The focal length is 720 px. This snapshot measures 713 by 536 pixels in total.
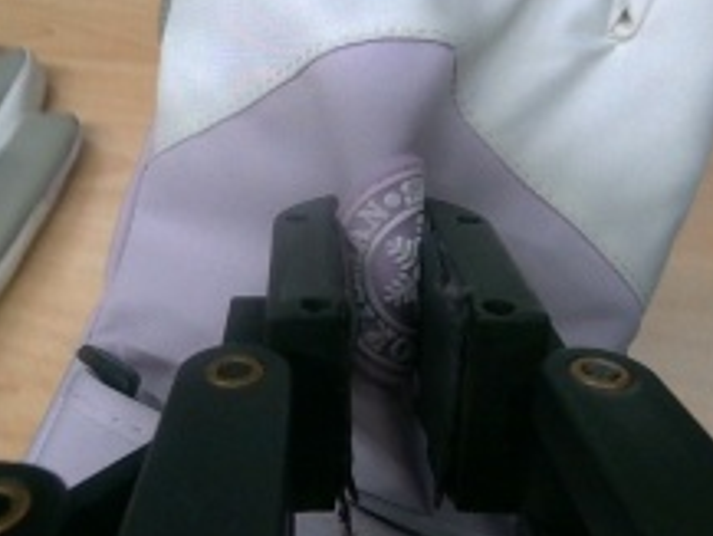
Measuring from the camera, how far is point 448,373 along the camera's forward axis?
3.23 inches

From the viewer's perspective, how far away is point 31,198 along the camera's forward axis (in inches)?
9.74

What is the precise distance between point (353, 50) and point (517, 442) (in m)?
0.052

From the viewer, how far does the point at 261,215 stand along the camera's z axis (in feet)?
0.356

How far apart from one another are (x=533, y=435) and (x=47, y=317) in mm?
211

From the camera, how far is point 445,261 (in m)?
0.089

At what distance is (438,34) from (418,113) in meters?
0.011

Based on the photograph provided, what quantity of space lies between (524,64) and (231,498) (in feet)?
0.275

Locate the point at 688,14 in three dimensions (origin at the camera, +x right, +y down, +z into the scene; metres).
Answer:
(0.053, -0.041, 0.116)

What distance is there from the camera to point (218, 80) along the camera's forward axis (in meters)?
0.100

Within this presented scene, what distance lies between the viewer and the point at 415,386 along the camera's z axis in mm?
96

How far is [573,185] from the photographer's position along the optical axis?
11.7 cm

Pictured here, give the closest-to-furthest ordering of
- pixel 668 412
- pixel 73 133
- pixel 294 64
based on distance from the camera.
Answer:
pixel 668 412 < pixel 294 64 < pixel 73 133

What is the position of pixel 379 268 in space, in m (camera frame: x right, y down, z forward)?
(0.003, 0.000, 0.096)

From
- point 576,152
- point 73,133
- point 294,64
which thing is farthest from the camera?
point 73,133

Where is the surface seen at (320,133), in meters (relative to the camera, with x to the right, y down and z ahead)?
(-0.005, -0.018, 0.096)

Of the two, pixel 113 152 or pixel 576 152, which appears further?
pixel 113 152

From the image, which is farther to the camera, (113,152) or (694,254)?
(113,152)

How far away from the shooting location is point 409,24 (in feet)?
0.304

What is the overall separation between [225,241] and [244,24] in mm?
34

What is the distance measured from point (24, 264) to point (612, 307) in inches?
8.32

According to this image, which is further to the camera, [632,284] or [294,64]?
[632,284]

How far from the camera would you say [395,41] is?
92mm
